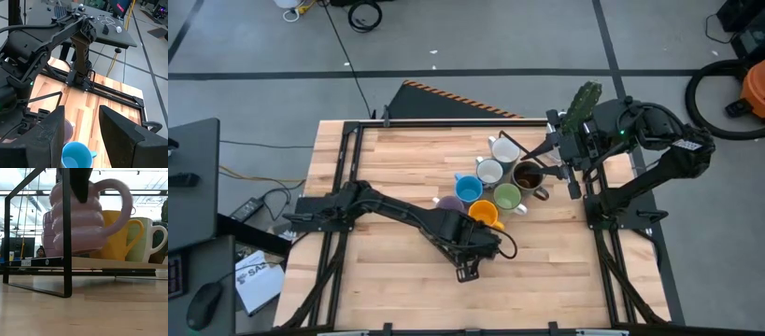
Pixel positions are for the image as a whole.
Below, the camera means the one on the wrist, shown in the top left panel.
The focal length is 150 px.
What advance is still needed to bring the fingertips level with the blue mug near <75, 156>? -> ~24.8 cm
